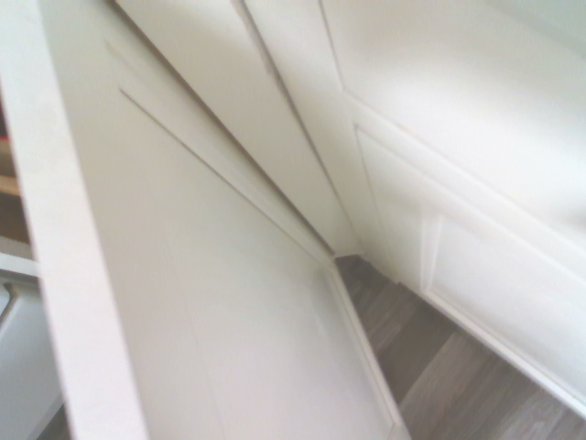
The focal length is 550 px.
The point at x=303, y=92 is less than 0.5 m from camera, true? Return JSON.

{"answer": true}

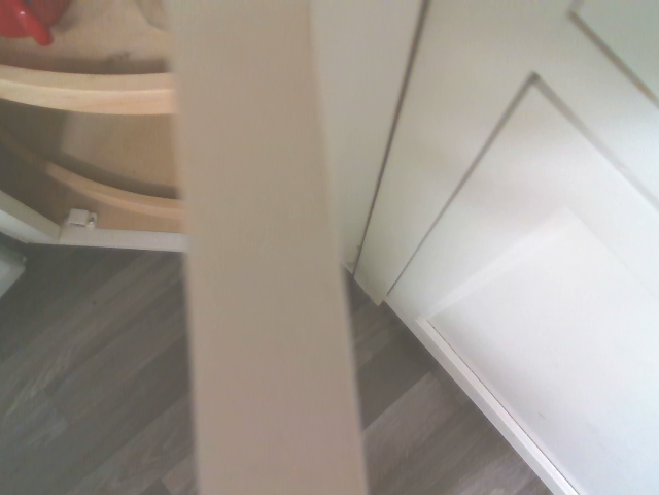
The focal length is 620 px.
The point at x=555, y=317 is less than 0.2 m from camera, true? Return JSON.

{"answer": false}

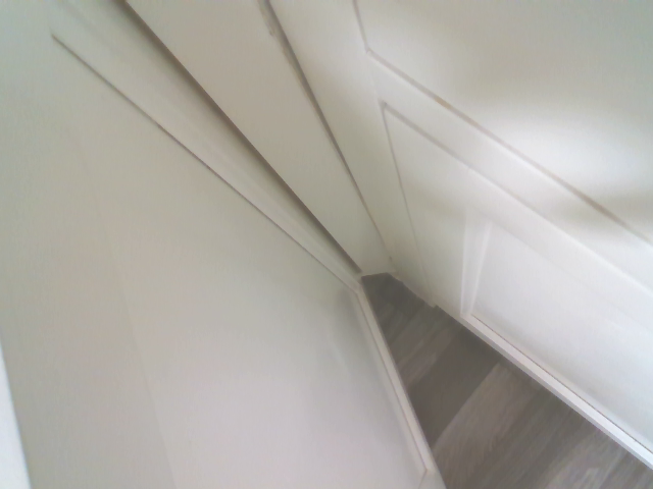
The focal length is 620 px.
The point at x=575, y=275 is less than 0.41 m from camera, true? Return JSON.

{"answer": true}

